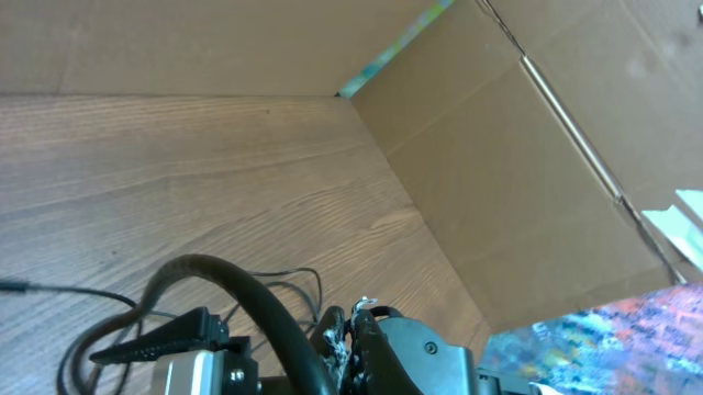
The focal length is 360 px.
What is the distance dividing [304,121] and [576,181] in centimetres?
65.4

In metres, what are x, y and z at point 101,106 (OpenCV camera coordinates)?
(-0.378, -0.137, 0.532)

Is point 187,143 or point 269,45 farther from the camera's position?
point 269,45

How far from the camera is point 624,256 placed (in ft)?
2.629

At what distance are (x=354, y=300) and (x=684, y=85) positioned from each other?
0.764 m

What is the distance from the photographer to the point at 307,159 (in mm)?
810

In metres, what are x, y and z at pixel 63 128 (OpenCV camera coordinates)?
(-0.393, -0.094, 0.479)

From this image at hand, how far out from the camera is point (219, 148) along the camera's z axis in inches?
25.50

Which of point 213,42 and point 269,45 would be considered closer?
point 213,42

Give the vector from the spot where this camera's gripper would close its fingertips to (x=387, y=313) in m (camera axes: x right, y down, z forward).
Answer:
(0.021, 0.034, 0.113)

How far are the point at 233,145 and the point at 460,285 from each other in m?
0.715

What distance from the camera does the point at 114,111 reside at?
0.543 m

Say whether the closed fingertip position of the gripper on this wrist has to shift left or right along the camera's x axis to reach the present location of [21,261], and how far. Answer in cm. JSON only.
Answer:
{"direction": "left", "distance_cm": 35.9}

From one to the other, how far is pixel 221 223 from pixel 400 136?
2.001 feet

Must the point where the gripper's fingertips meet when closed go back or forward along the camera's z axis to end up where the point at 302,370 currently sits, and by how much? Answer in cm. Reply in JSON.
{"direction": "back", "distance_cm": 3.4}

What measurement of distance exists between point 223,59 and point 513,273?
0.855 metres

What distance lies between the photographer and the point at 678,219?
73.5 centimetres

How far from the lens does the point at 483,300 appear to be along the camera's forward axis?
1.007 meters

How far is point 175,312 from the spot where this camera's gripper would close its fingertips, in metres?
0.451

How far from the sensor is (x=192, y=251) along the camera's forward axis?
0.523 meters

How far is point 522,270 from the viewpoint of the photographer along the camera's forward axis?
0.932m

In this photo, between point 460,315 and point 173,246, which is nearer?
point 173,246

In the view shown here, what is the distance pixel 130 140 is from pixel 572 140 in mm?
879

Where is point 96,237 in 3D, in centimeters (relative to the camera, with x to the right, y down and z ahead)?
(-32.2, 5.0, 44.3)

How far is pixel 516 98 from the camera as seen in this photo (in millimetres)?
845

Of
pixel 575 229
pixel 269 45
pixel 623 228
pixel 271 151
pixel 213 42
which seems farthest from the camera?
pixel 575 229

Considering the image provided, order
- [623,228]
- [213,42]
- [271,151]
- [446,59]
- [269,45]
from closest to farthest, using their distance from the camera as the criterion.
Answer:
[213,42] < [269,45] < [271,151] < [623,228] < [446,59]
